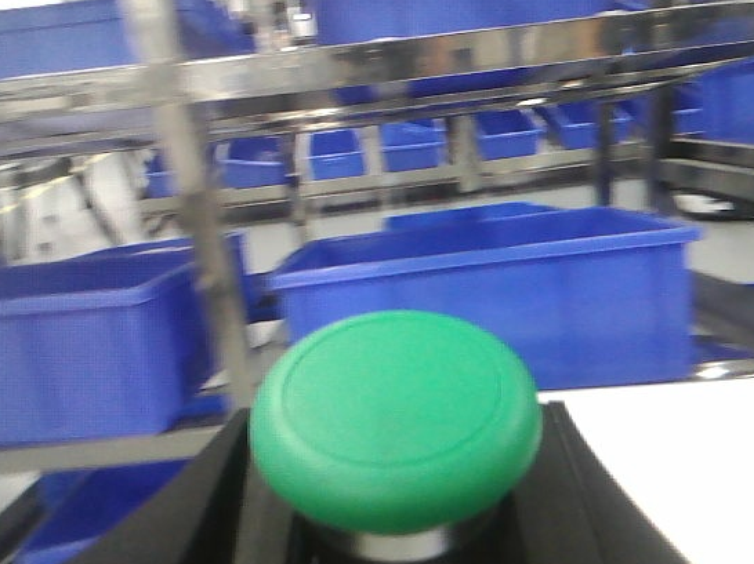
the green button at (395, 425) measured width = 0.036 m.
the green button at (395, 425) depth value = 0.081 m.
